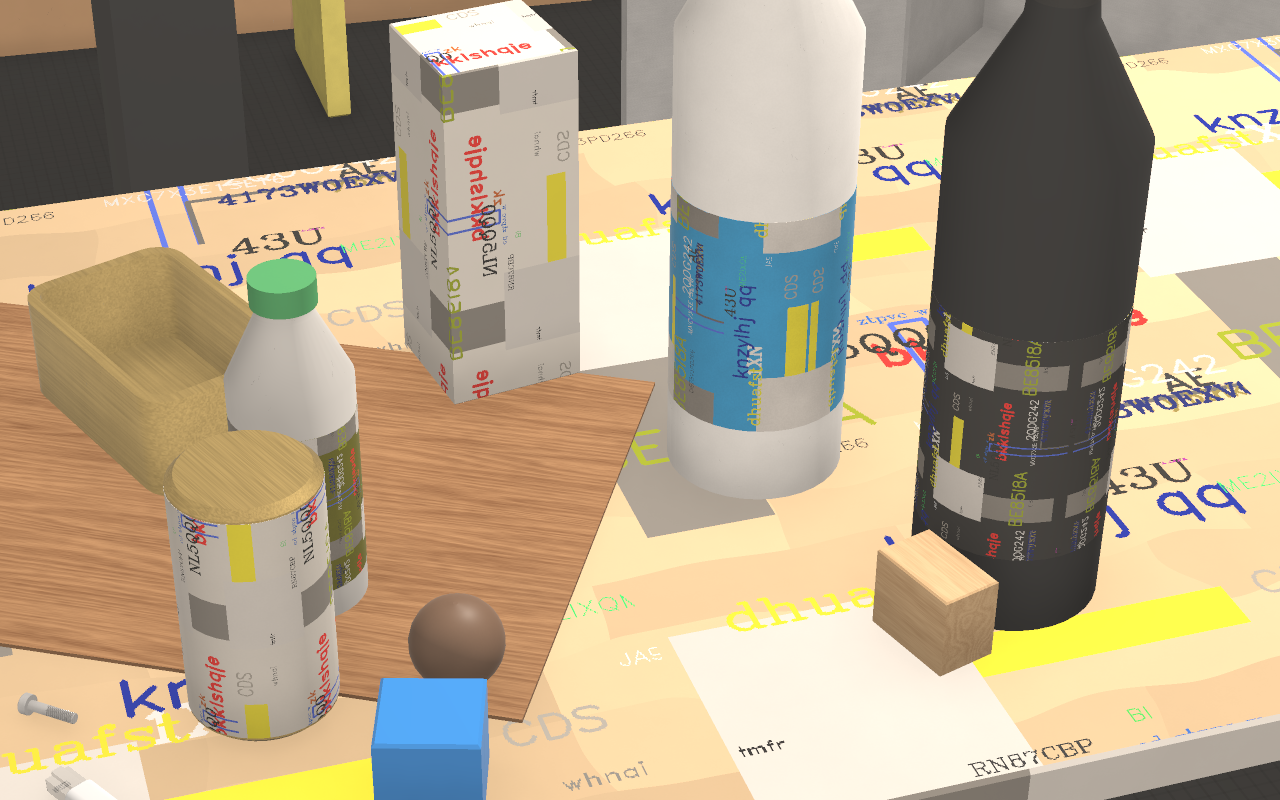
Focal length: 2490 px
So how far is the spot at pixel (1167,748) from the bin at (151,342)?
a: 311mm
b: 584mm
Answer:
b
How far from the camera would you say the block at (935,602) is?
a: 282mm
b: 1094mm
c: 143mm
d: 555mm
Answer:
b
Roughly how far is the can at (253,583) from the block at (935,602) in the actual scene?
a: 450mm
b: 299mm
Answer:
b
